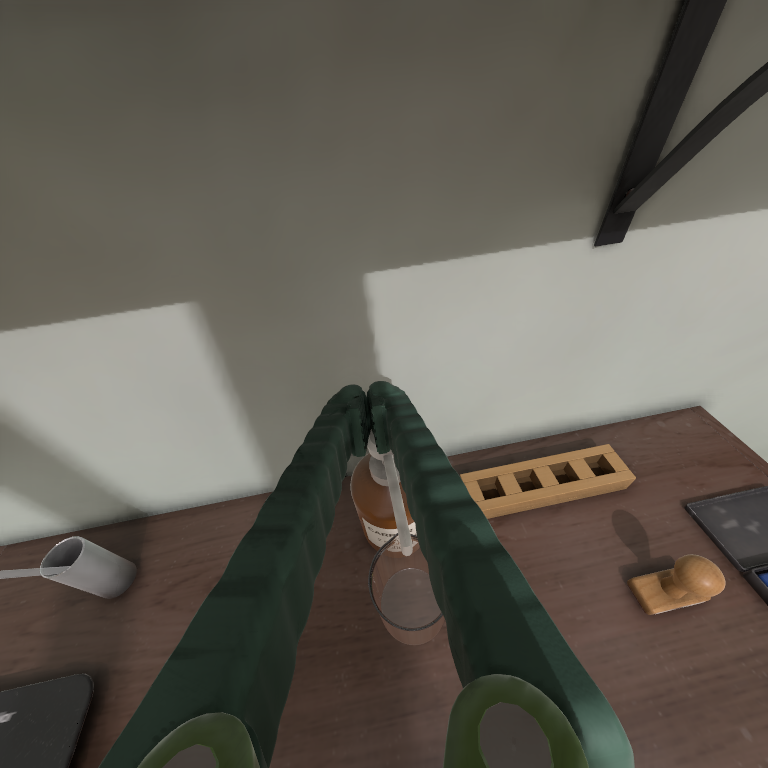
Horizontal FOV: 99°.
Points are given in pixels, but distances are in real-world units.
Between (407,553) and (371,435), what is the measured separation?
0.09 metres

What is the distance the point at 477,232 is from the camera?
244 millimetres

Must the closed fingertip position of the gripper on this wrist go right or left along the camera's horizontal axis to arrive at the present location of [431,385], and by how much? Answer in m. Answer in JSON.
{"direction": "right", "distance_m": 0.063}

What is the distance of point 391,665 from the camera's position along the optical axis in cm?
30.5

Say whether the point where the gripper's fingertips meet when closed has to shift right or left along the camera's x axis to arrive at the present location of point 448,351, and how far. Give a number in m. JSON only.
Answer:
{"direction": "right", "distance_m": 0.075}

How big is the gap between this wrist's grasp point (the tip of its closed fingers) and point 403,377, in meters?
0.11

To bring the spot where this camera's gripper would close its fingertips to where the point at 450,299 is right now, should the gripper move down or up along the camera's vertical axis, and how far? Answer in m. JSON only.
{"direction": "up", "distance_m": 0.094}

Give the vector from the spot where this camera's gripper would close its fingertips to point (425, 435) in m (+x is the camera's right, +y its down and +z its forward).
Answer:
(0.030, 0.003, -0.083)

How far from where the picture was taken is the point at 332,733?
0.908 feet

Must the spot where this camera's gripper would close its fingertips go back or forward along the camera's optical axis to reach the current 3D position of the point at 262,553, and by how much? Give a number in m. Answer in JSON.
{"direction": "back", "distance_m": 0.143}

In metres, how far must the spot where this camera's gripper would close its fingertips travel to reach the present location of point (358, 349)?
0.09

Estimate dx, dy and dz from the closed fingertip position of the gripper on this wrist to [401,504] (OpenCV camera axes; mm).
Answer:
(24, 67, 3)

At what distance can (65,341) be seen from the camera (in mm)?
247

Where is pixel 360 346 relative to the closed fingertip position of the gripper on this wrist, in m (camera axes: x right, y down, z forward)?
(-0.011, -0.055, 0.067)

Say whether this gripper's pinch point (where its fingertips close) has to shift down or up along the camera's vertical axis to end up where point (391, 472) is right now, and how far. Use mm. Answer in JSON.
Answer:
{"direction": "down", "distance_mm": 49}

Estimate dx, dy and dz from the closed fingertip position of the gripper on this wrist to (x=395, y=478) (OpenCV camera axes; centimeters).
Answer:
(2.0, 5.3, 1.7)

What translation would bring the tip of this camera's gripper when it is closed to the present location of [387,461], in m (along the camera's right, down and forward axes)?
(0.014, 0.042, 0.028)

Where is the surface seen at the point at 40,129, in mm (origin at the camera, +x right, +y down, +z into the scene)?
(-178, -132, 167)
